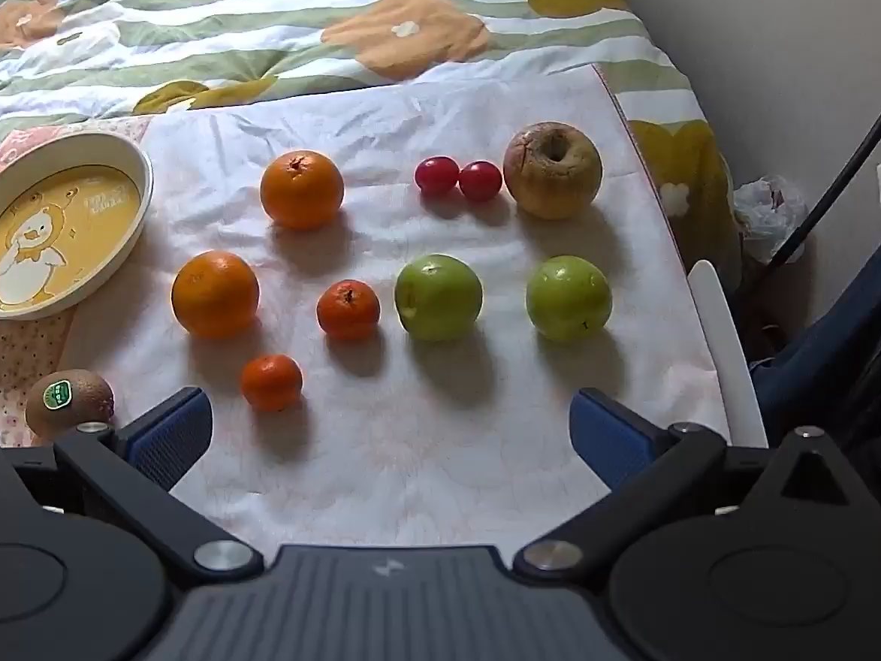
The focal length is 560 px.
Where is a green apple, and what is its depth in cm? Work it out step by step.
Pixel: (439, 291)
Endpoints: (395, 297), (482, 297)
Apparent span = 482 - 395 = 87 px
True span: about 5.2 cm
Distance = focal length * true span / apparent span = 560 * 5.2 / 87 = 33.5 cm
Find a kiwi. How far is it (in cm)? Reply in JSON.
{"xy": [72, 396], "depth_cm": 29.0}
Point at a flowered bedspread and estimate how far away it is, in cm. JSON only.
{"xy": [51, 31], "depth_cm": 102.7}
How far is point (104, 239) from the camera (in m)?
0.401
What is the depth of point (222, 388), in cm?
33.2
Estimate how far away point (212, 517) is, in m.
0.280
